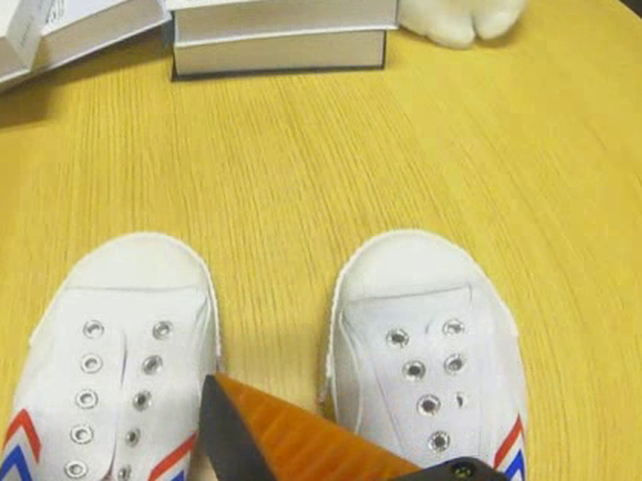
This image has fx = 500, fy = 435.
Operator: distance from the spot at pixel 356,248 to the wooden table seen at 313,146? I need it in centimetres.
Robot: ~8.5 cm
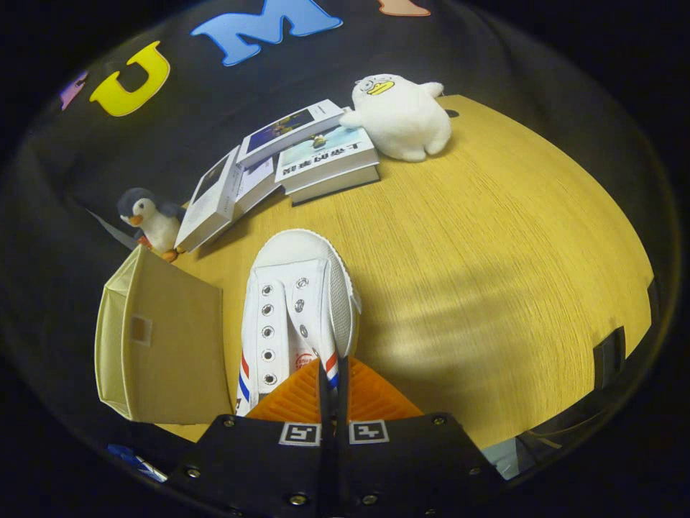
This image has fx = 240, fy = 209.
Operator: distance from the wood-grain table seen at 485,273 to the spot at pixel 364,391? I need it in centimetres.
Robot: ~19.9 cm
